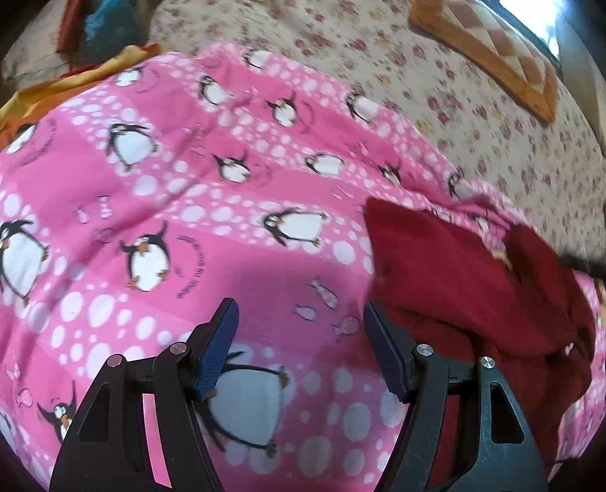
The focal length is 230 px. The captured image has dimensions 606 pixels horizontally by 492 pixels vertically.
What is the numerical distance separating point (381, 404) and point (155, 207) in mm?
214

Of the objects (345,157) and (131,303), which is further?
(345,157)

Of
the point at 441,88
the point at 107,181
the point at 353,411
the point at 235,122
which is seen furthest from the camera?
the point at 441,88

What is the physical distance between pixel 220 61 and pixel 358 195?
0.969 feet

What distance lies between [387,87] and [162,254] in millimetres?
391

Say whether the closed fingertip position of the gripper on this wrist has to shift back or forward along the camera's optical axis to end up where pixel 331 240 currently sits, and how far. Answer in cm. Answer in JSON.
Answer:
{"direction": "forward", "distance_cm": 5.0}

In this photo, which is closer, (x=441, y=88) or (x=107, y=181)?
(x=107, y=181)

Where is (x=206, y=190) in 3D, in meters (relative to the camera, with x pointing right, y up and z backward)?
(-0.088, 0.054, -0.204)

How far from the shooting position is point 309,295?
0.14 m

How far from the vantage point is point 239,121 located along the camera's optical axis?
0.830 feet

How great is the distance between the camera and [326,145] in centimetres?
30.7

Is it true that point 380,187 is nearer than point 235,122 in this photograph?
No

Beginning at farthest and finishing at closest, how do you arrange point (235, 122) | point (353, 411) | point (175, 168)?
1. point (235, 122)
2. point (175, 168)
3. point (353, 411)

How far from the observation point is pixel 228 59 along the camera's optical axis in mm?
267

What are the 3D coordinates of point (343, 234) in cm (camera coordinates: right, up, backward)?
(3.6, 1.2, -19.1)

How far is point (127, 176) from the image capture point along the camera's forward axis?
5.71 inches

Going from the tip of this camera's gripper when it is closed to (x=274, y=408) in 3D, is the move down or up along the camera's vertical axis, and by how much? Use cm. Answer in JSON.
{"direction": "down", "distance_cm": 4.1}

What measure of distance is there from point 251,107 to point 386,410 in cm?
35.6

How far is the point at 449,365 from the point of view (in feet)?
0.21

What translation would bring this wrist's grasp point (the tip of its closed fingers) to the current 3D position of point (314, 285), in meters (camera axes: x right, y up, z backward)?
(0.010, 0.011, -0.018)

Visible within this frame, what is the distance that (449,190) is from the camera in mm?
287

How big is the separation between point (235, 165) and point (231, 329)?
0.636 ft

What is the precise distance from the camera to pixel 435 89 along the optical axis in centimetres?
27.8

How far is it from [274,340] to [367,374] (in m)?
0.06

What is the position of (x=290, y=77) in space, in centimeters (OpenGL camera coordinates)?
(-1.4, 25.3, -27.9)

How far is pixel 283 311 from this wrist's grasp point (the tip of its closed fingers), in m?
0.01

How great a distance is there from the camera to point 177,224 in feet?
0.55
